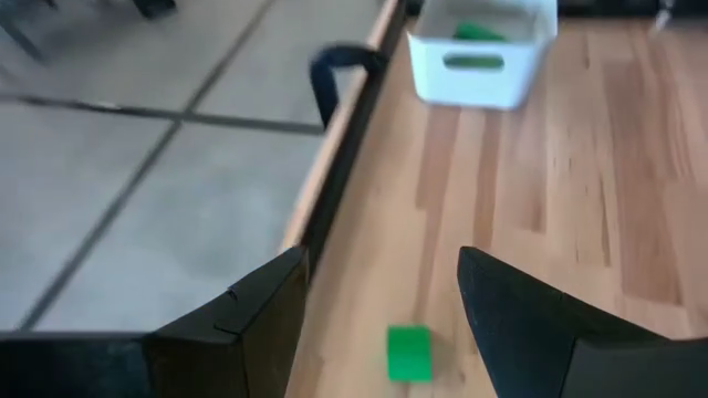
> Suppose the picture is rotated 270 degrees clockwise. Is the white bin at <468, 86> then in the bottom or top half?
top
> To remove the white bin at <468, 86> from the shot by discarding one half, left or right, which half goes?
right
